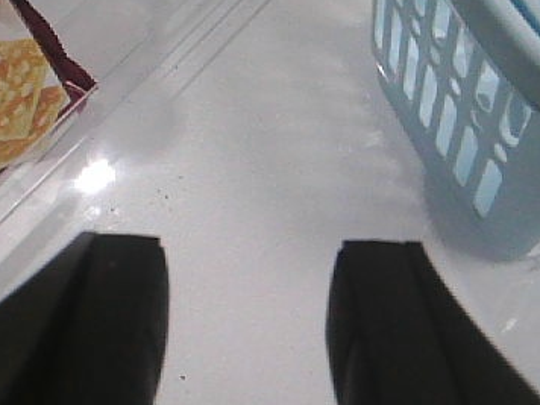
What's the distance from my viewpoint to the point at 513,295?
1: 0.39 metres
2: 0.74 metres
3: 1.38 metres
1: 0.39 metres

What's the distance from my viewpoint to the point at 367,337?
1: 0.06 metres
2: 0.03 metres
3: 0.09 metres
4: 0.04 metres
3: 0.09 metres

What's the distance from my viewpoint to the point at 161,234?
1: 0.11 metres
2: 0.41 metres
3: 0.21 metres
2: 0.41 metres

